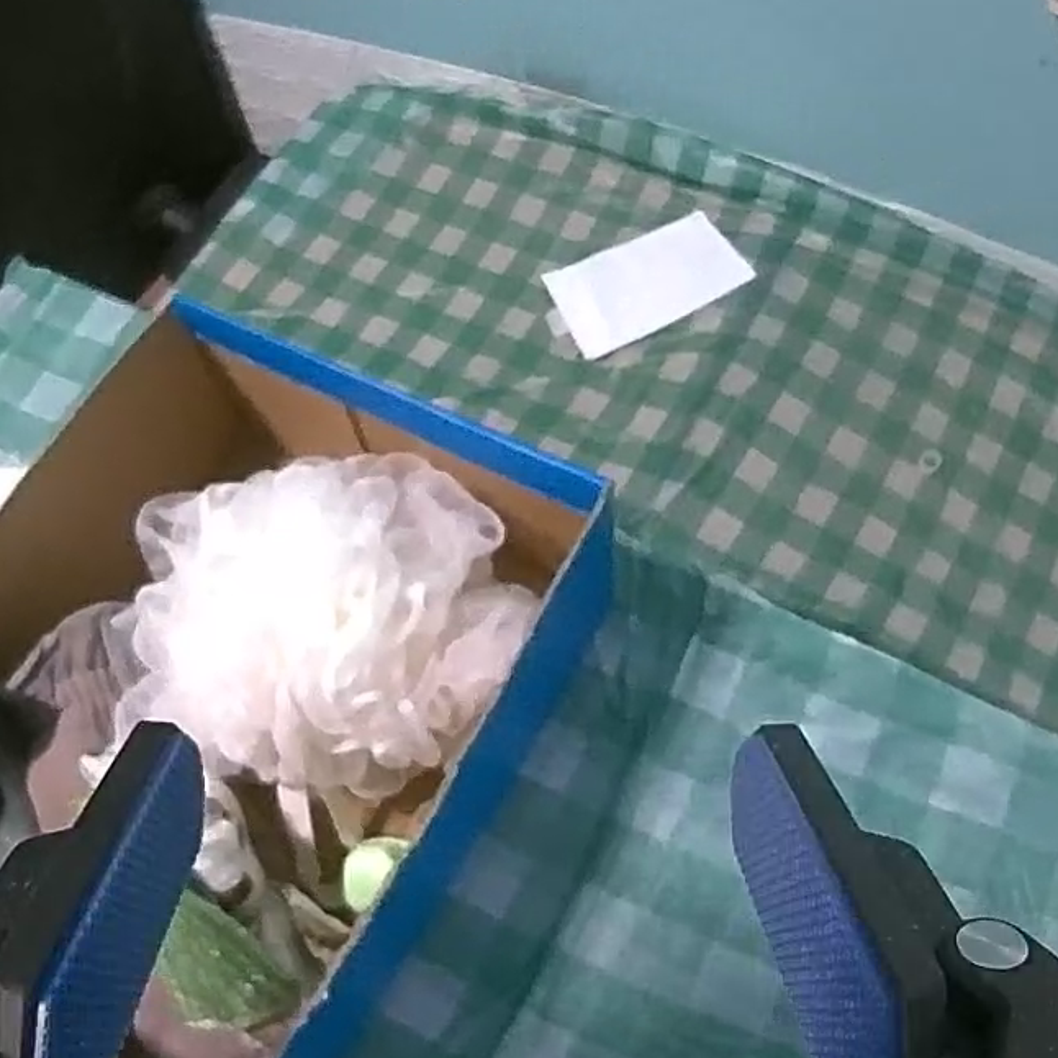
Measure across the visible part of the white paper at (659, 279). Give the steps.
True span ~ 19.6 cm
Opposite edges: (558, 321), (737, 247)
Apparent span = sqrt((737 - 558)**2 + (321 - 247)**2) = 194 px
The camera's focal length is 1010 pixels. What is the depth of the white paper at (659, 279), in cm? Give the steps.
Depth = focal length * true span / apparent span = 1010 * 19.6 / 194 = 102.0 cm
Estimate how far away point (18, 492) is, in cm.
40.2
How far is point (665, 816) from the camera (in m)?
0.409
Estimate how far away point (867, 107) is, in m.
0.843
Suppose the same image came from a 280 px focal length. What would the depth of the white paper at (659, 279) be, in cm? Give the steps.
Depth = focal length * true span / apparent span = 280 * 19.6 / 194 = 28.3 cm
